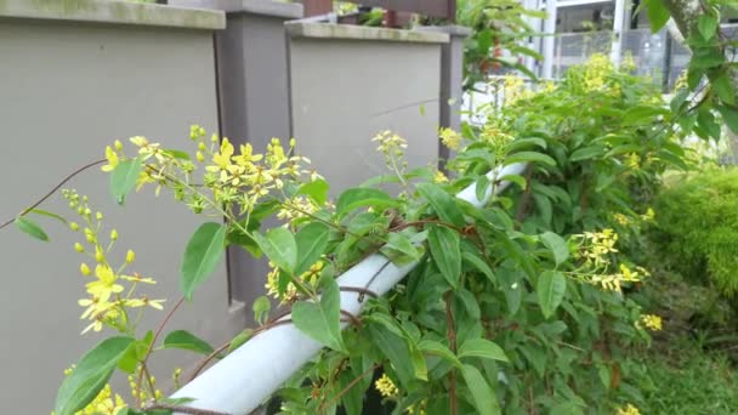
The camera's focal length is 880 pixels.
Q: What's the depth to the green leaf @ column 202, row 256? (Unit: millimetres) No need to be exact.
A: 757 millimeters.
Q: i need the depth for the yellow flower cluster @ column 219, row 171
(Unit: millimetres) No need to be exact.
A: 775 millimeters.
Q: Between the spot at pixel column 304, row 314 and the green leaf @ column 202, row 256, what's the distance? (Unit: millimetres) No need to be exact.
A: 101 millimeters.
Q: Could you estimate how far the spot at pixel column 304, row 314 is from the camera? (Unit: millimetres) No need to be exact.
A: 755 millimeters.
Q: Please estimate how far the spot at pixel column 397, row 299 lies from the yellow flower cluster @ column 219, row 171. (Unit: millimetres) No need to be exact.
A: 239 millimeters.
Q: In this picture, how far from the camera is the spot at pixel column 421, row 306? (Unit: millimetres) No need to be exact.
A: 892 millimeters.
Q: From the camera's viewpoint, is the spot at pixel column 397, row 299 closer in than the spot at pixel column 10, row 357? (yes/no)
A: Yes.
